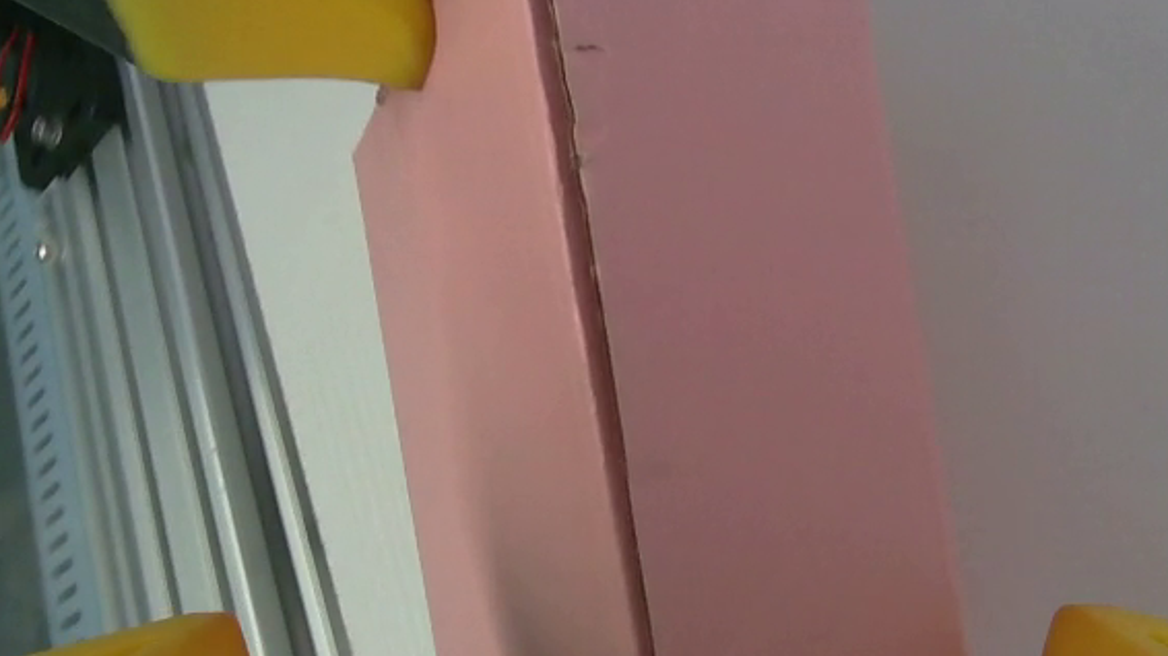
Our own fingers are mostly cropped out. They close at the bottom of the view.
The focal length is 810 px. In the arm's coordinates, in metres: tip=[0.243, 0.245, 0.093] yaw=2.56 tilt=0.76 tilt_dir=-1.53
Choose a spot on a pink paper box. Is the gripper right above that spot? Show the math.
Pink paper box: at (630, 203)
Spot straight below the gripper: (650, 651)
Gap right in the image: about 0.008 m (measured in the arm's xy plane; from this camera angle, the point appears left of the landing spot)
Gap up in the image: about 0.048 m
Image right, in the arm's axes = (cos(yaw), sin(yaw)) = (cos(2.56), sin(2.56)) = (-0.836, 0.549)
Image up, in the arm's axes = (-sin(yaw), cos(yaw)) = (-0.549, -0.836)
Move = gap right * image right + gap up * image up = 0.008 * (-0.836, 0.549) + 0.048 * (-0.549, -0.836) = (-0.033, -0.036) m
New position = tip + move = (0.243, 0.245) + (-0.033, -0.036) = (0.210, 0.209) m
Length of the move = sqrt((-0.033)^2 + (-0.036)^2) = 0.049 m
Lined up (within 0.02 m)? 0.049 >= 0.02, so no
